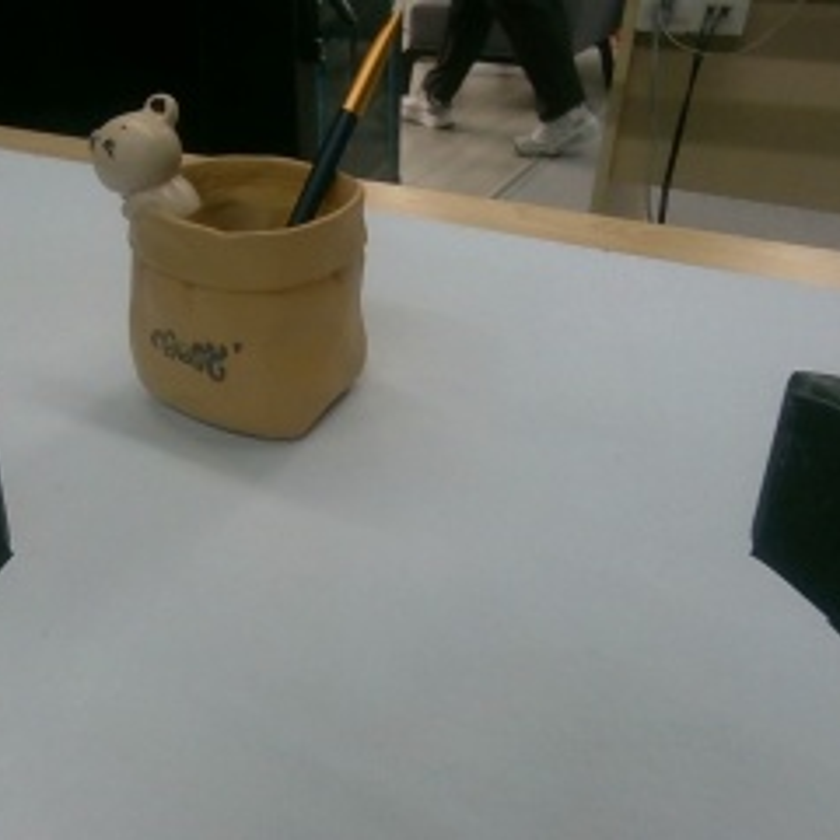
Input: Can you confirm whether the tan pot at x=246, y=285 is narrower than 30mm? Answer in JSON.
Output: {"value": false}
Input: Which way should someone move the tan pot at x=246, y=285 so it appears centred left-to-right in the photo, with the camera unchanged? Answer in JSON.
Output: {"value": "right"}
